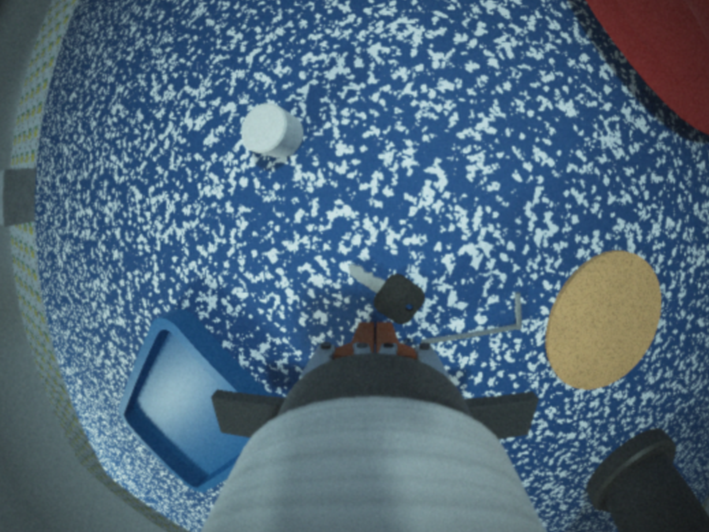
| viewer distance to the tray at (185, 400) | 0.205 m |
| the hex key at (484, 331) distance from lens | 0.145 m |
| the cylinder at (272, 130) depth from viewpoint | 0.126 m |
